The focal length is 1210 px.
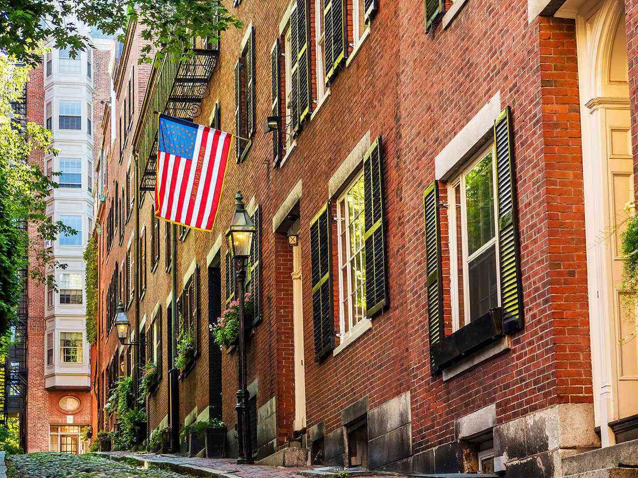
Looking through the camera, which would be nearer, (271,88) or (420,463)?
(420,463)

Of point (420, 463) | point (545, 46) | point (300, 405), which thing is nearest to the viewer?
point (545, 46)

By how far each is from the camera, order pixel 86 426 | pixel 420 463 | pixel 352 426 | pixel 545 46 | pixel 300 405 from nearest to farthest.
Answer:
pixel 545 46, pixel 420 463, pixel 352 426, pixel 300 405, pixel 86 426

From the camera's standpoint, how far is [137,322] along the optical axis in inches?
1542

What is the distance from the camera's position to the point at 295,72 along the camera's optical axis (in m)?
18.4

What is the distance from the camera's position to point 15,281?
79.4 feet

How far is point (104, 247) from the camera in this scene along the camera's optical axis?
54424 millimetres

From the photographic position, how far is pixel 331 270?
1583 cm

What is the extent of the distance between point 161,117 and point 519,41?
10763 millimetres

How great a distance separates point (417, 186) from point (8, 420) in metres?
51.8

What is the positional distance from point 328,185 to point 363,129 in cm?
163

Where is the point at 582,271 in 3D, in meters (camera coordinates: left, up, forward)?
(-2.01, -0.25, 9.33)

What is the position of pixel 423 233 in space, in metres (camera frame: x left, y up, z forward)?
(-1.06, 0.06, 12.26)

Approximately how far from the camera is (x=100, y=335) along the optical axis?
5492 centimetres

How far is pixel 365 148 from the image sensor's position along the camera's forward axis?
14.6m

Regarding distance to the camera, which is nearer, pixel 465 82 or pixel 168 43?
pixel 465 82

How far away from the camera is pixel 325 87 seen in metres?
16.8

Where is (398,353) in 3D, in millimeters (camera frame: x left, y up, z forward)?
(-866, -1249, 13248)

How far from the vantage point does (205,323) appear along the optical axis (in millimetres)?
25650

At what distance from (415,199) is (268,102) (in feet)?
26.7

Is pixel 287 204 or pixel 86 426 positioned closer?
pixel 287 204

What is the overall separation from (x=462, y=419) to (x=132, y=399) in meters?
28.2

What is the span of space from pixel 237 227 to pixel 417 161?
5569 millimetres
